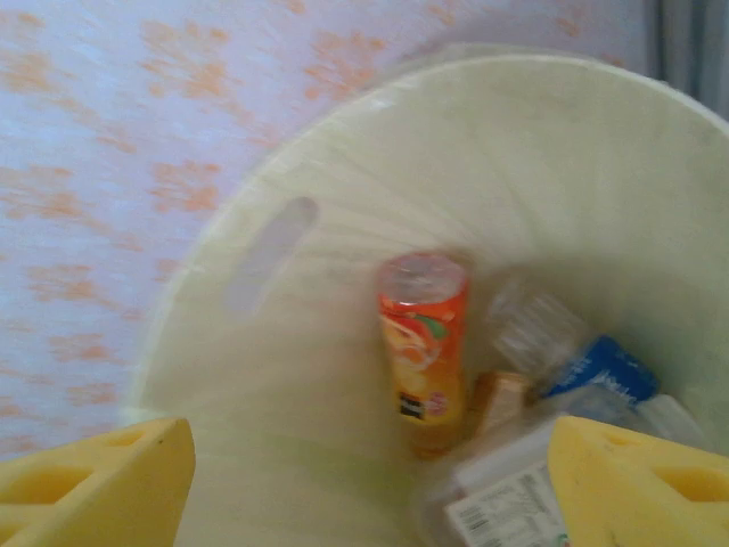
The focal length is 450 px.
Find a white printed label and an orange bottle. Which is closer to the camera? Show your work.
White printed label: pixel (513, 513), depth ≈ 24.9 cm
Orange bottle: pixel (422, 285), depth ≈ 30.2 cm
Compare the depths: 24.9 < 30.2
Closer: white printed label
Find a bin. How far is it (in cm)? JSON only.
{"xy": [575, 170], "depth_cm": 22.1}
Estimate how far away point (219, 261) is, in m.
0.255
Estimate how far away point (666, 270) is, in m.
0.217
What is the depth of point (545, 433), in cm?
25.7
